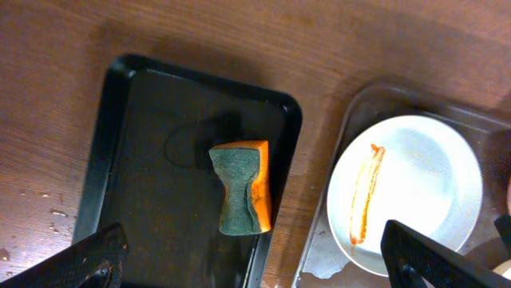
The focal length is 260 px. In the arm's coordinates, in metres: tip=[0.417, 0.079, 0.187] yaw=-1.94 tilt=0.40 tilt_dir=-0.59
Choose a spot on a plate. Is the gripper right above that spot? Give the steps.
Plate: pixel (407, 164)
Where the gripper would land: (240, 167)
Offset right in the image ≈ 0.203 m
Offset up in the image ≈ -0.002 m
Image right, in the arm's axes = (cos(yaw), sin(yaw)) = (cos(-1.94), sin(-1.94)) = (-0.361, -0.933)
Image up, in the arm's axes = (-sin(yaw), cos(yaw)) = (0.933, -0.361)
Move = offset right × image right + offset up × image up = 0.203 × (-0.361, -0.933) + (-0.002) × (0.933, -0.361) = (-0.075, -0.189) m
Goal = tip + move = (0.417, 0.079) + (-0.075, -0.189) = (0.342, -0.110) m
Distance to move = √((-0.075)² + (-0.189)²) = 0.203 m
Lined up (within 0.02 m)? 0.203 ≥ 0.02, so no
